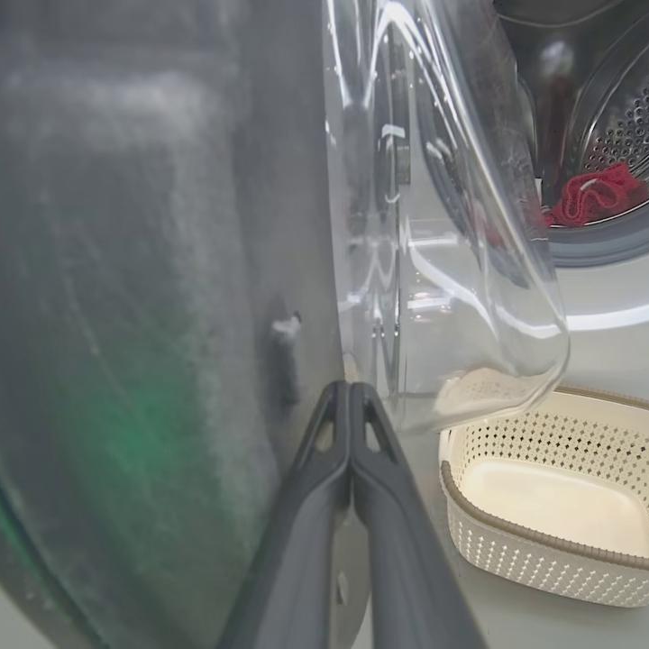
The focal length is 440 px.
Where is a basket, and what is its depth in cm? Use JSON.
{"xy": [578, 489], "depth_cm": 59.7}
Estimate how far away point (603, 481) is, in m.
0.569
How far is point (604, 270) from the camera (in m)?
0.492
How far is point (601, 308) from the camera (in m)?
0.517
